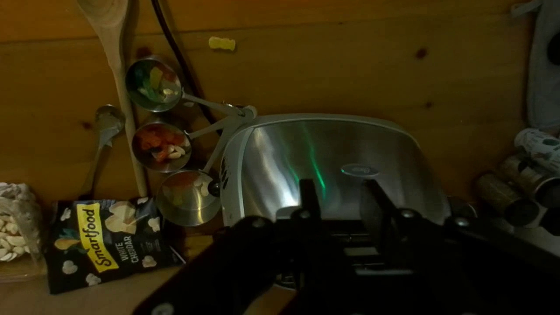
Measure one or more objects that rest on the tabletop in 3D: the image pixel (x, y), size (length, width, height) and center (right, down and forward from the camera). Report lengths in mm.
metal measuring cup: [134, 78]; [129, 58, 27]; [-112, -87, 377] mm
metal spoon: [110, 121]; [158, 31, 20]; [-232, 1, 415] mm

